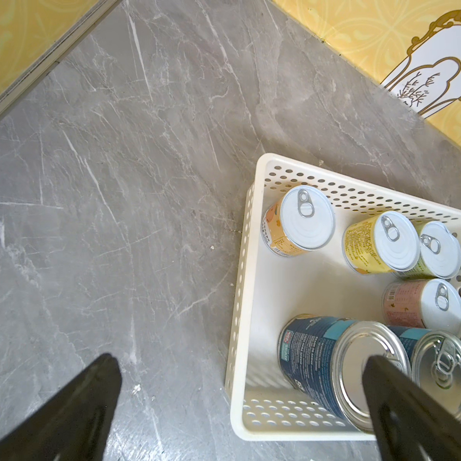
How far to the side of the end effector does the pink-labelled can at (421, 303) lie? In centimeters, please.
The arm's lateral step to align the jaws with the pink-labelled can at (421, 303) is 23.6 centimeters right.
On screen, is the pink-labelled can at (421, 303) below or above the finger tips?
The pink-labelled can at (421, 303) appears above the finger tips in the picture.
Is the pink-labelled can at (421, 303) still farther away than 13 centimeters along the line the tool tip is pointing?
Yes
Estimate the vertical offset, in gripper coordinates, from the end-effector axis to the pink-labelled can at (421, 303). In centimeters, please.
The TCP, moving up or down in the gripper's own frame to center on the pink-labelled can at (421, 303), needs to go 14.6 centimeters down.
